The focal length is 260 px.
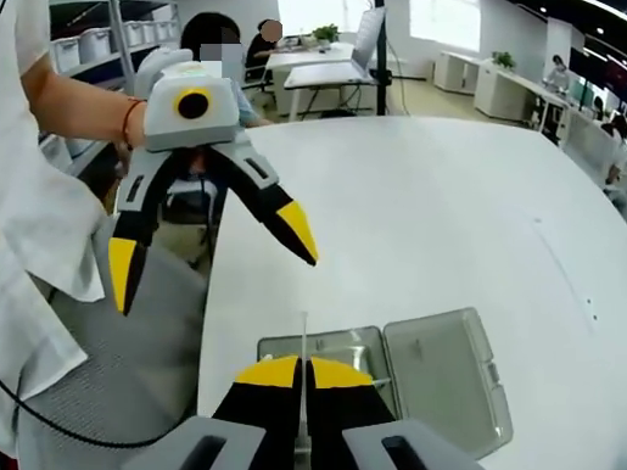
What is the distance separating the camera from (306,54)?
2.146 meters

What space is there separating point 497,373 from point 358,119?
0.675 metres

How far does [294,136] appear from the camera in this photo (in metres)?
0.610

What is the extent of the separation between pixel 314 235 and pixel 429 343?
215 millimetres

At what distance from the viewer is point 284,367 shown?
9.1cm

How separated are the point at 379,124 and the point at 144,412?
2.465ft

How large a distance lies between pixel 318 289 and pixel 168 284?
180 mm

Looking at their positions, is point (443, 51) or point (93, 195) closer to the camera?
point (93, 195)

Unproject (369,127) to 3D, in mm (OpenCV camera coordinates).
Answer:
(149, -286, 630)

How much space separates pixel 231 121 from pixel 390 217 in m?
0.281

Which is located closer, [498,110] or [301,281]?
[301,281]

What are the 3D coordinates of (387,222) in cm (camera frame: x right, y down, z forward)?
(11.3, -2.0, 38.0)

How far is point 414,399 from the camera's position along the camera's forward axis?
18.4cm

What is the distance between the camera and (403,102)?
116.25 inches

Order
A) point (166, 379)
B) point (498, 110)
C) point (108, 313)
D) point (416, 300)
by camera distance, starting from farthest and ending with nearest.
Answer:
1. point (498, 110)
2. point (416, 300)
3. point (166, 379)
4. point (108, 313)

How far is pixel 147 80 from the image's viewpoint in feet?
0.447

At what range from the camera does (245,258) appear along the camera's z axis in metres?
0.346

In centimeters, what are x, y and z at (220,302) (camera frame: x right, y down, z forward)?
(-11.5, 8.4, 29.8)

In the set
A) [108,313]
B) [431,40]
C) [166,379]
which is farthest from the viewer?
[431,40]

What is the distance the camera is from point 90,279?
0.169m

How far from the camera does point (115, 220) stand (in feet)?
0.704

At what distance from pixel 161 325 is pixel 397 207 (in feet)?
1.224
